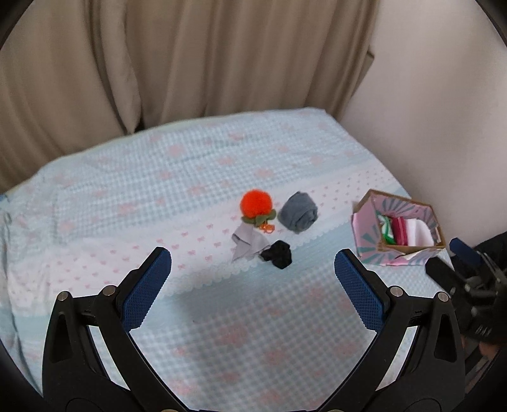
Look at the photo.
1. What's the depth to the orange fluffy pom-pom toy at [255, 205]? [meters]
0.448
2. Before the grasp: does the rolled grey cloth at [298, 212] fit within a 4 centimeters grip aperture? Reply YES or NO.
NO.
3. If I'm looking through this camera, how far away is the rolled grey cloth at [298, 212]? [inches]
17.4
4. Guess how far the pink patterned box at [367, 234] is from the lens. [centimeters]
43.5
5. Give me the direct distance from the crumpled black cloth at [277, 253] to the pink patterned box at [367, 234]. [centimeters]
24.4
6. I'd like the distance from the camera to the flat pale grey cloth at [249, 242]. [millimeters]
428
